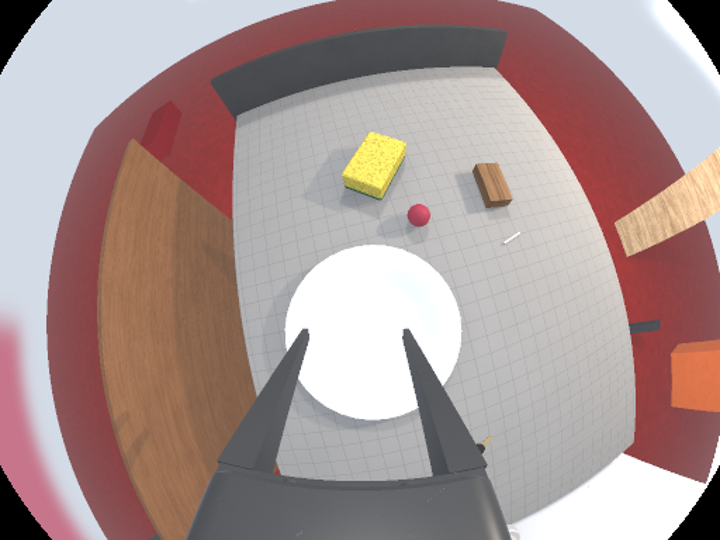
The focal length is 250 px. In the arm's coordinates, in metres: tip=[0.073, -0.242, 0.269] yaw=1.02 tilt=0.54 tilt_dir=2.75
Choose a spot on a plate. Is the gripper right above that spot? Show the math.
Plate: at (369, 326)
Going straight down, the gripper lands at: (371, 332)
Error right in the image ≈ -0.003 m
Error up in the image ≈ 0.009 m
Image right, in the arm's axes = (cos(yaw), sin(yaw)) = (cos(1.02), sin(1.02)) = (0.523, 0.852)
Image up, in the arm's axes = (-sin(yaw), cos(yaw)) = (-0.852, 0.523)
Move = error right × image right + error up × image up = -0.003 × (0.523, 0.852) + 0.009 × (-0.852, 0.523) = (-0.009, 0.002) m
Goal = tip + move = (0.073, -0.242) + (-0.009, 0.002) = (0.064, -0.240) m
Distance to move = √((-0.009)² + 0.002²) = 0.009 m
Lined up (within 0.02 m)? 0.009 < 0.02, so yes
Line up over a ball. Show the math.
Ball: at (418, 215)
Going straight down, the gripper lands at: (371, 332)
Error right in the image ≈ 0.074 m
Error up in the image ≈ 0.165 m
Image right, in the arm's axes = (cos(yaw), sin(yaw)) = (cos(1.02), sin(1.02)) = (0.523, 0.852)
Image up, in the arm's axes = (-sin(yaw), cos(yaw)) = (-0.852, 0.523)
Move = error right × image right + error up × image up = 0.074 × (0.523, 0.852) + 0.165 × (-0.852, 0.523) = (-0.102, 0.149) m
Goal = tip + move = (0.073, -0.242) + (-0.102, 0.149) = (-0.029, -0.093) m
Distance to move = √((-0.102)² + 0.149²) = 0.181 m
Lined up already (within 0.02 m)? 0.181 ≥ 0.02, so no
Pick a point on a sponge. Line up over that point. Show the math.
Sponge: at (374, 165)
Going straight down, the gripper lands at: (371, 332)
Error right in the image ≈ 0.012 m
Error up in the image ≈ 0.256 m
Image right, in the arm's axes = (cos(yaw), sin(yaw)) = (cos(1.02), sin(1.02)) = (0.523, 0.852)
Image up, in the arm's axes = (-sin(yaw), cos(yaw)) = (-0.852, 0.523)
Move = error right × image right + error up × image up = 0.012 × (0.523, 0.852) + 0.256 × (-0.852, 0.523) = (-0.212, 0.144) m
Goal = tip + move = (0.073, -0.242) + (-0.212, 0.144) = (-0.139, -0.098) m
Distance to move = √((-0.212)² + 0.144²) = 0.256 m
Lined up already (within 0.02 m)? 0.256 ≥ 0.02, so no
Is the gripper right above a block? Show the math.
Block: at (492, 184)
Going straight down, the gripper lands at: (371, 332)
Error right in the image ≈ 0.211 m
Error up in the image ≈ 0.228 m
Image right, in the arm's axes = (cos(yaw), sin(yaw)) = (cos(1.02), sin(1.02)) = (0.523, 0.852)
Image up, in the arm's axes = (-sin(yaw), cos(yaw)) = (-0.852, 0.523)
Move = error right × image right + error up × image up = 0.211 × (0.523, 0.852) + 0.228 × (-0.852, 0.523) = (-0.084, 0.299) m
Goal = tip + move = (0.073, -0.242) + (-0.084, 0.299) = (-0.011, 0.057) m
Distance to move = √((-0.084)² + 0.299²) = 0.311 m
Lined up (within 0.02 m)? 0.311 ≥ 0.02, so no
